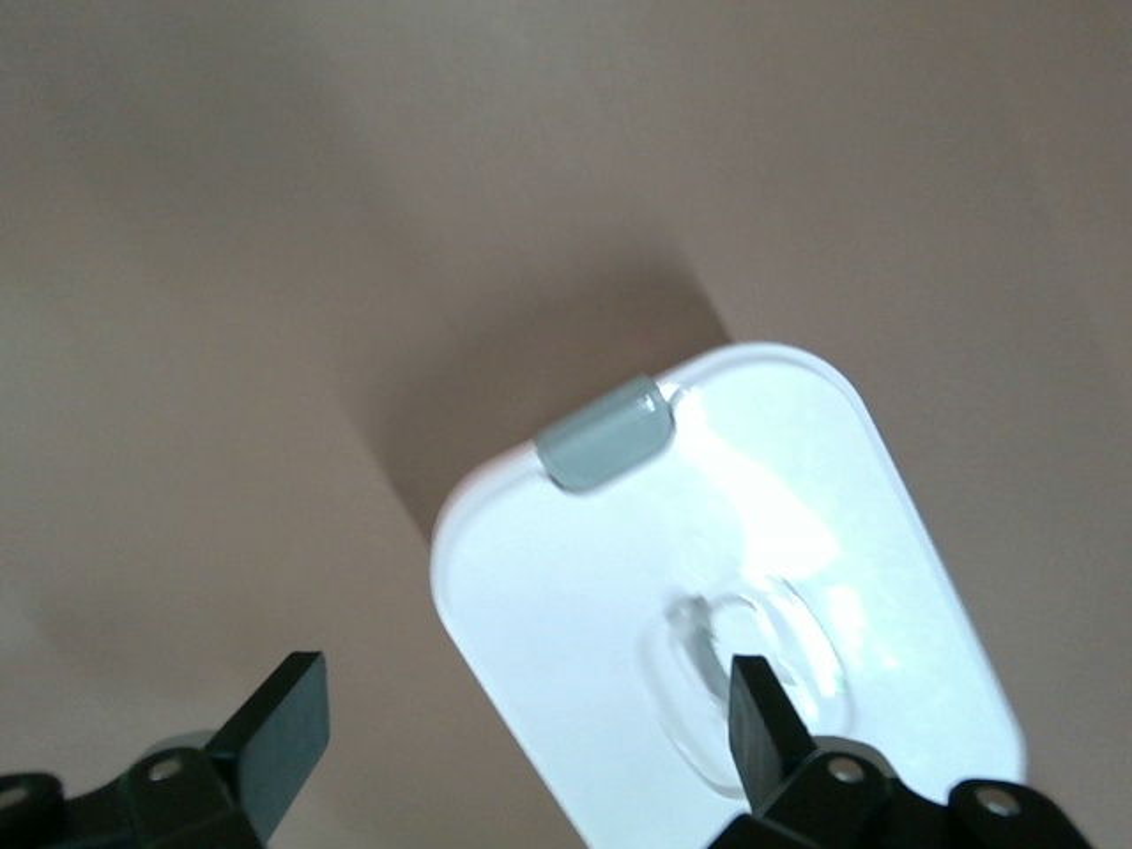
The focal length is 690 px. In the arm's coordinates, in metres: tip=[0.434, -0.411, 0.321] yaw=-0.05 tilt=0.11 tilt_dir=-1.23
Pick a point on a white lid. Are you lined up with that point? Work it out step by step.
White lid: pixel (598, 609)
Going straight down, the gripper lands at: (535, 496)
Gap right in the image: about 0.030 m
Gap up in the image: about -0.062 m
Image right, in the arm's axes = (cos(yaw), sin(yaw)) = (cos(-0.05), sin(-0.05)) = (0.999, -0.050)
Image up, in the arm's axes = (-sin(yaw), cos(yaw)) = (0.050, 0.999)
Move = gap right * image right + gap up * image up = 0.030 * (0.999, -0.050) + (-0.062) * (0.050, 0.999) = (0.027, -0.063) m
New position = tip + move = (0.434, -0.411) + (0.027, -0.063) = (0.461, -0.474) m
Distance to move = sqrt(0.027^2 + (-0.063)^2) = 0.069 m
Lined up (within 0.02 m)? 0.069 >= 0.02, so no
